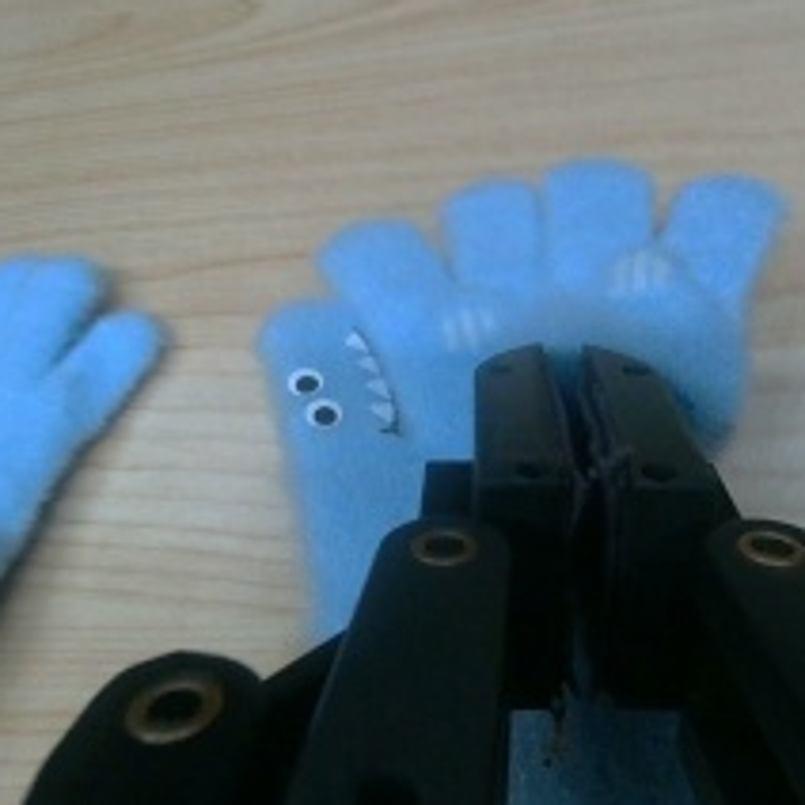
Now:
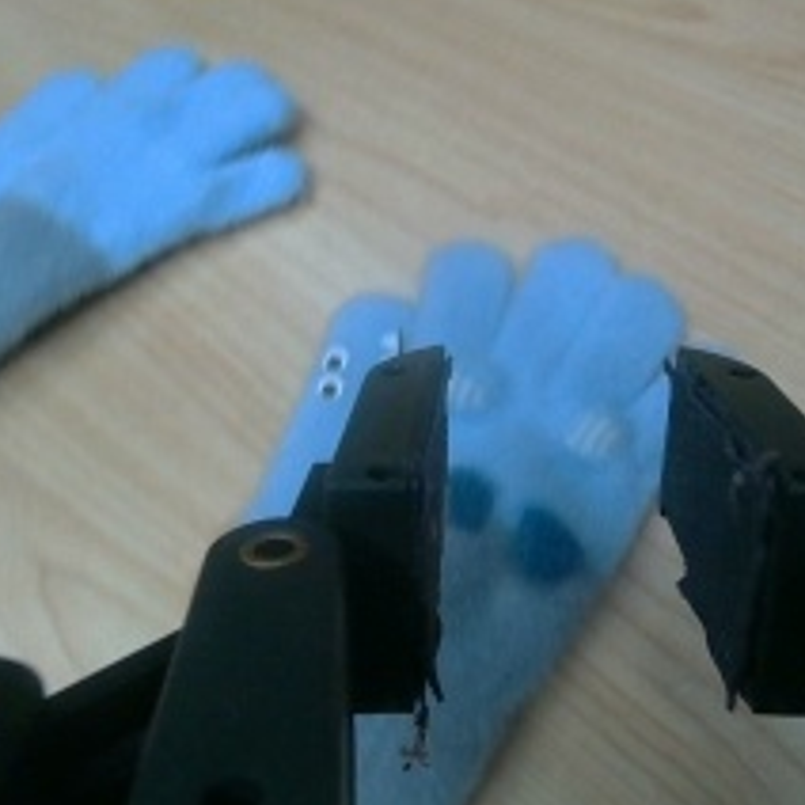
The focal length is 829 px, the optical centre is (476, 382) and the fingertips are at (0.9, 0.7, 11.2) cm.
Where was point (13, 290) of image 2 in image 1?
out of view
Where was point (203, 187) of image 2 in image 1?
[55, 396]
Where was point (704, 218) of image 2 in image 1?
[558, 139]
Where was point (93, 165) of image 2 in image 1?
out of view
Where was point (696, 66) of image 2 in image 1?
[448, 27]
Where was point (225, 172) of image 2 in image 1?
[69, 366]
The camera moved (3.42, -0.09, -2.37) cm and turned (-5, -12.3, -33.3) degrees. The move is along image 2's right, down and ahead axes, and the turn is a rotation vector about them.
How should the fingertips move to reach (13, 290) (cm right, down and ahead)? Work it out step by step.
Same point in image 1: out of view, so can't triangulate
Depth by eye ≈ 18.8 cm
Right of the camera = (x − centre x) × depth ÷ focal length = (13 − 476) × 18.8 ÷ 829 = -10.5 cm
Down from the camera = (y − centre y) × depth ÷ focal length = (290 − 382) × 18.8 ÷ 829 = -2.1 cm
From the fingertips = (right, down, depth) − fingertips = (-10.5, -2.1, 18.8) − (0.9, 0.7, 11.2) = (-11.4, -2.8, 7.6) cm
Between the fingers? no
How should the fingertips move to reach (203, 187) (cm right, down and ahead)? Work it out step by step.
Same point in image 1: (55, 396)
Lens distortion: small
Without the rotation = (55, 396) rotated by (5, 12.3, 33.3) degrees = (323, 158)
Shift in x = 323 − 203 = 120 px
Pixels from centre = 323 − 476 = -153 px
Depth = (focal length × move right − pixels from centre × move ahead) ÷ shift = (829 × 3.42 − (-153) × (-2.37)) ÷ 120 = (2835.18 − 362.61) ÷ 120 = 2472.57 ÷ 120 = 20.6 cm
Right of the camera = (x − centre x) × depth ÷ focal length = (203 − 476) × 20.6 ÷ 829 = -6.8 cm
Down from the camera = (y − centre y) × depth ÷ focal length = (187 − 382) × 20.6 ÷ 829 = -4.8 cm
From the fingertips = (right, down, depth) − fingertips = (-6.8, -4.8, 20.6) − (0.9, 0.7, 11.2) = (-7.7, -5.5, 9.4) cm
Between the fingers? no
